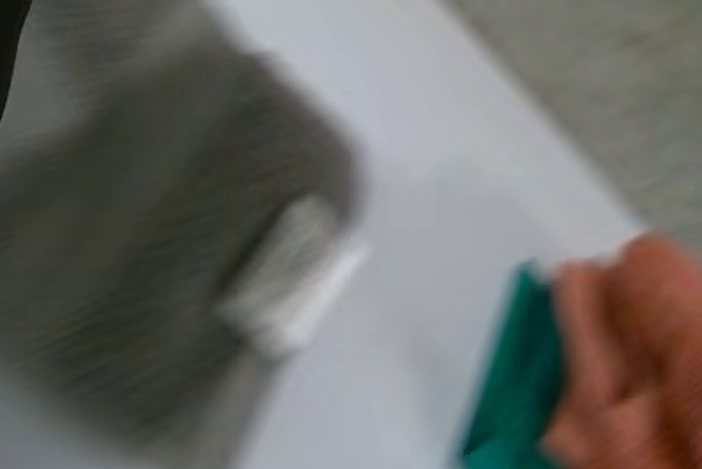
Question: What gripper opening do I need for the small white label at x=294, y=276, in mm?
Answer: 41

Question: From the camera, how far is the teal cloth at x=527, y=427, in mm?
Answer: 285

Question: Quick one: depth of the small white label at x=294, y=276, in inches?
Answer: 11.8

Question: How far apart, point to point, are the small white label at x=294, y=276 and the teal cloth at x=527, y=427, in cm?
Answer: 11.5

